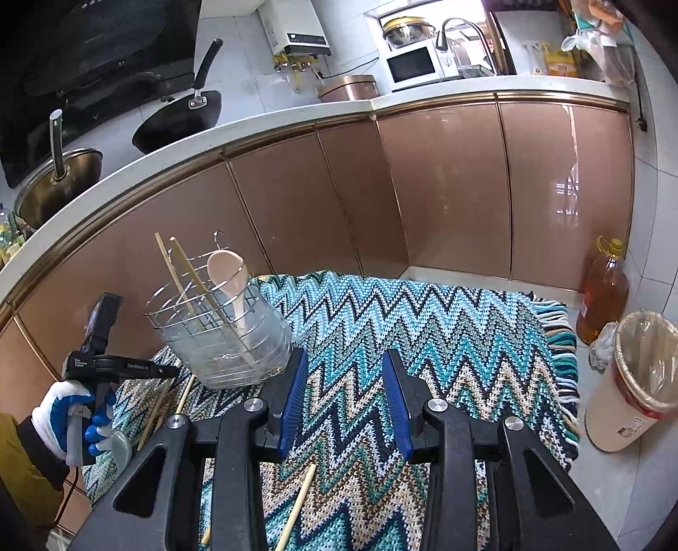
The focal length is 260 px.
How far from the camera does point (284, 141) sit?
0.57 m

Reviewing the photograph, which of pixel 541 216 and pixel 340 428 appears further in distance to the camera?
pixel 541 216

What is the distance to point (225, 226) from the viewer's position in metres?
0.51

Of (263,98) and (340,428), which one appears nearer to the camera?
(340,428)

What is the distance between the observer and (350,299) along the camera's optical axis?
1.230ft

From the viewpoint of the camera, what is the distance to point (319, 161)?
66.4 cm

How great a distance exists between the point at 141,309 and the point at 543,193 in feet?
3.51

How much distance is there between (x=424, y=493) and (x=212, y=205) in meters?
0.57

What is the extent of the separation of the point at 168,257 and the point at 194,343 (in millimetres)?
113

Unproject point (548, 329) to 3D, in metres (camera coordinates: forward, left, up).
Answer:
(0.215, -0.218, -0.043)

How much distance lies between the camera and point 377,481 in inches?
6.22

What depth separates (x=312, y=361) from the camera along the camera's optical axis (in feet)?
0.97

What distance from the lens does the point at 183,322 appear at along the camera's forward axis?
233mm

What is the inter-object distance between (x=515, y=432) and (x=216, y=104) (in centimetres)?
89.3

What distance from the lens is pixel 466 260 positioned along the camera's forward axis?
3.054 ft

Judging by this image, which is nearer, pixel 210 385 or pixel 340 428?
pixel 340 428

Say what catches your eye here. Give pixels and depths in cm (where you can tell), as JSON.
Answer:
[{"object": "waste bin", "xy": [632, 381]}, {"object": "loose chopstick", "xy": [297, 509], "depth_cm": 14.8}, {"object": "wooden spoon", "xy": [227, 271], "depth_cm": 25.3}, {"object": "clear plastic cup", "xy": [220, 335]}, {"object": "oil bottle", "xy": [602, 292]}]

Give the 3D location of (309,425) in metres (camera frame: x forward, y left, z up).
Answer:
(0.220, 0.034, -0.129)
